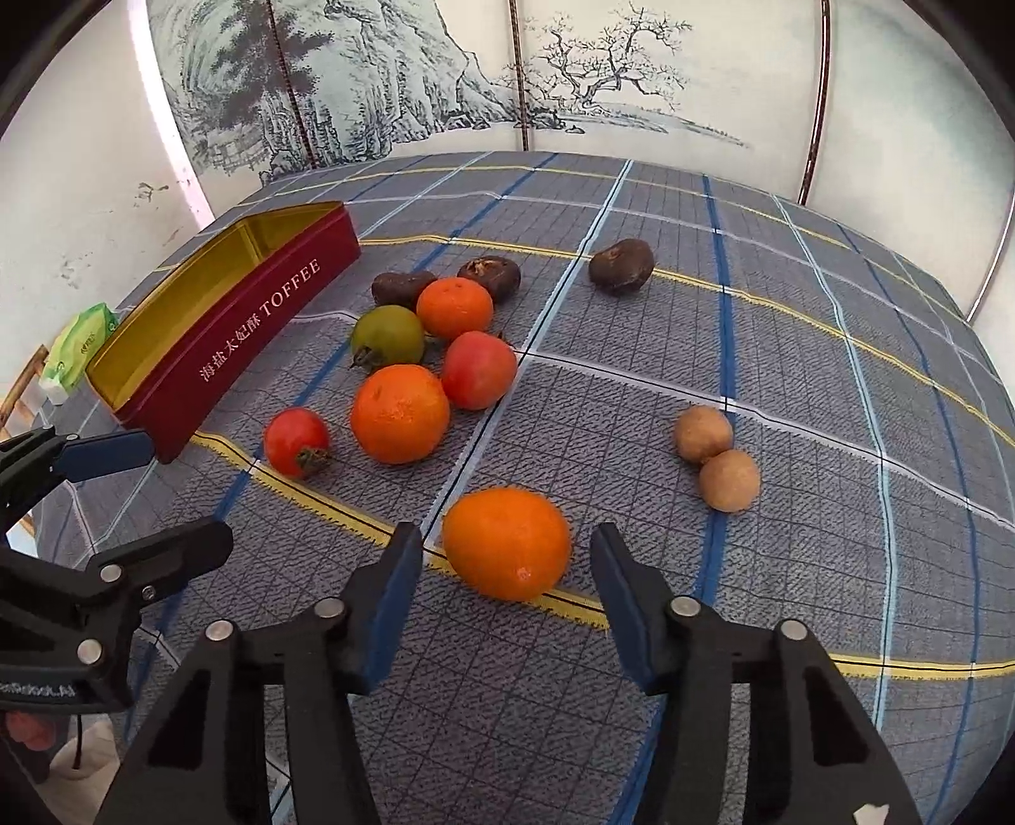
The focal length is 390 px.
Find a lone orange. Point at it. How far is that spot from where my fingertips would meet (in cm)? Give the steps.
Where the fingertips would meet: at (508, 537), depth ~ 12.9 cm
Lone orange: at (506, 543), depth ~ 10.7 cm
Ahead = object depth - fingertip depth = 10.7 - 12.9 = -2.2 cm
Right of the fingertips ~ -0.1 cm
Down from the fingertips ~ -0.4 cm
Distance = sqrt(ahead**2 + right**2 + down**2) = sqrt((-2.2)**2 + (-0.1)**2 + (-0.4)**2) = 2.2 cm
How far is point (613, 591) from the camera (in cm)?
8.7
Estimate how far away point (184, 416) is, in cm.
17.8
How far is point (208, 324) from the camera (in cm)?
17.9
